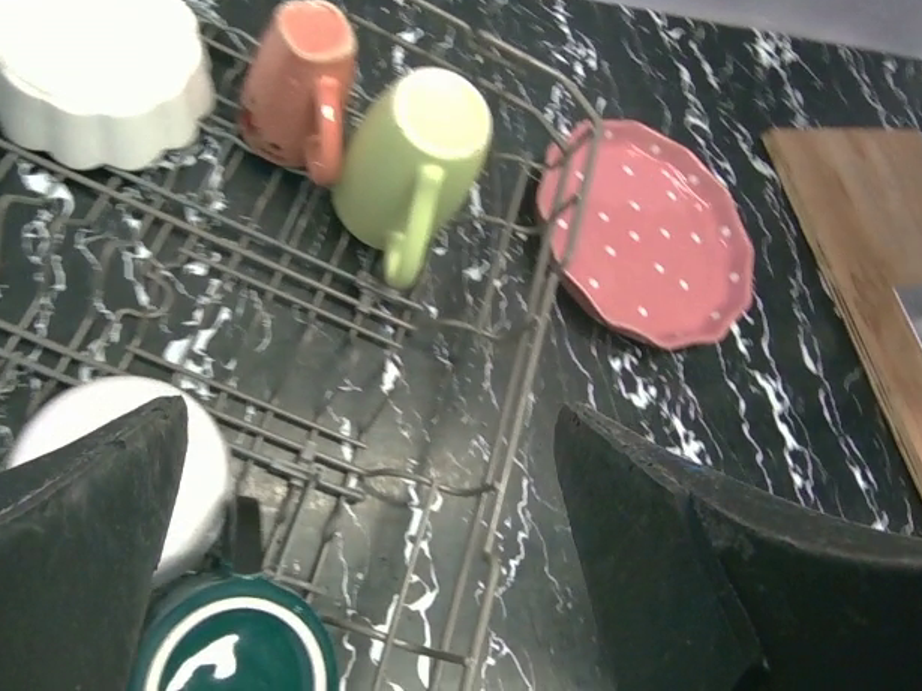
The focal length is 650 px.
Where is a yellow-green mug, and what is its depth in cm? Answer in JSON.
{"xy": [423, 137], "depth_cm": 34.7}
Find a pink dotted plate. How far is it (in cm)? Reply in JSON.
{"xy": [657, 270], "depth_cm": 50.6}
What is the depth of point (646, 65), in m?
0.603
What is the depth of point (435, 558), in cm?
38.8
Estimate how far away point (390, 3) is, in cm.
53.0
